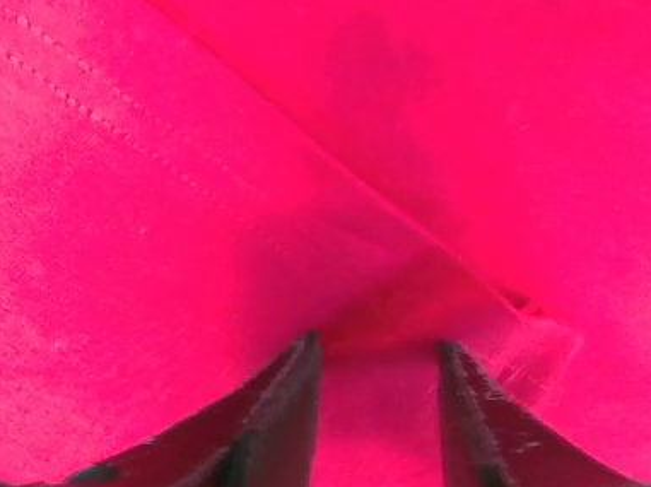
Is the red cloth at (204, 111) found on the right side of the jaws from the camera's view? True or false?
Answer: False
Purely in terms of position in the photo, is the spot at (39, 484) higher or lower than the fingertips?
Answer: Lower
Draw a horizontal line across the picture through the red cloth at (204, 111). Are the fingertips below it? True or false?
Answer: True
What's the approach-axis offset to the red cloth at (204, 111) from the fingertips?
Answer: 2.6 cm
